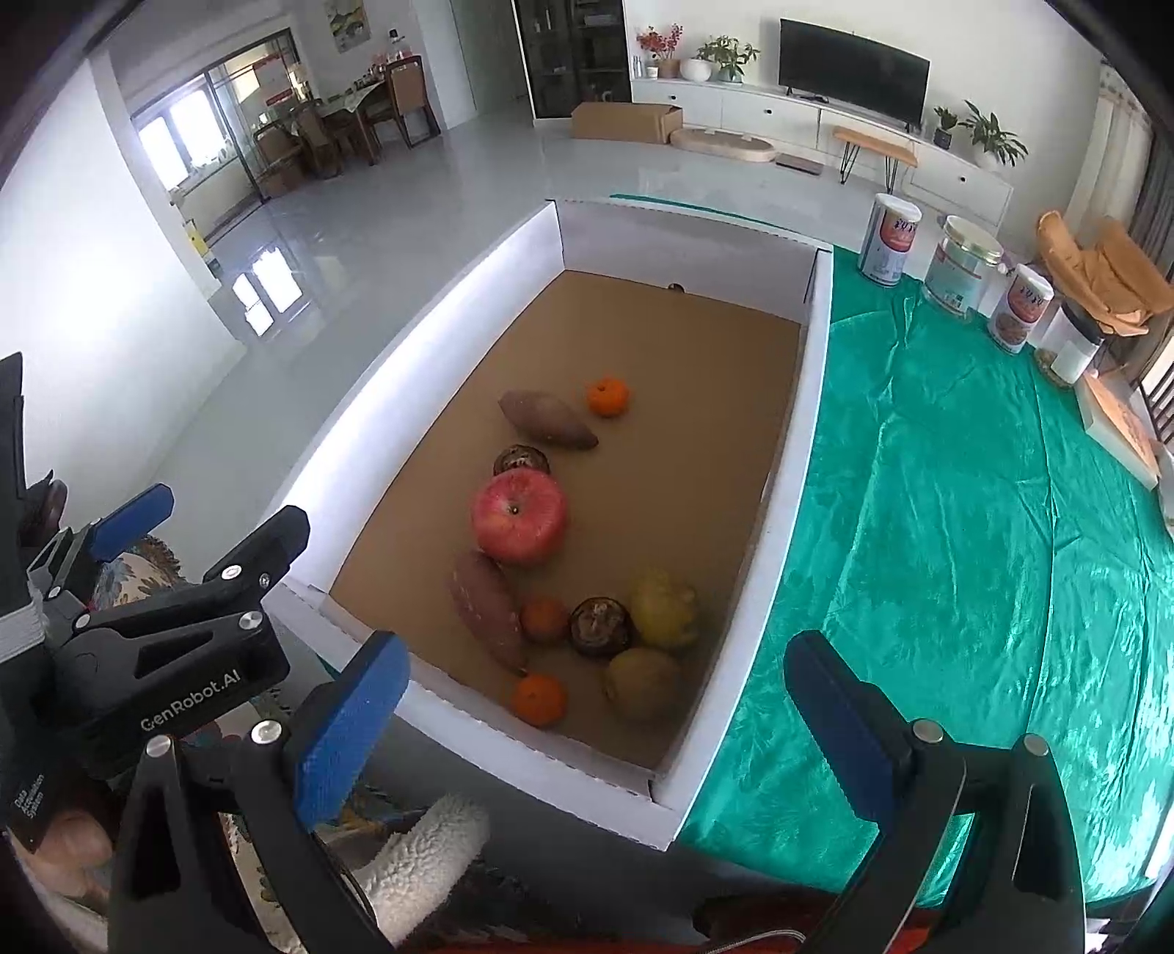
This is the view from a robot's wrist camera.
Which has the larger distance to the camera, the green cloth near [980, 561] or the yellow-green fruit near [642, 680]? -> the green cloth
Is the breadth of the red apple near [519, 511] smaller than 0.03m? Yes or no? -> no
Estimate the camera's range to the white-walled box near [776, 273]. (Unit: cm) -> 38.0cm
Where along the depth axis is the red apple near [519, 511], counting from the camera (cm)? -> 29.3cm
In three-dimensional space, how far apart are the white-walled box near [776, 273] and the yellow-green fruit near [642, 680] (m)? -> 0.387m
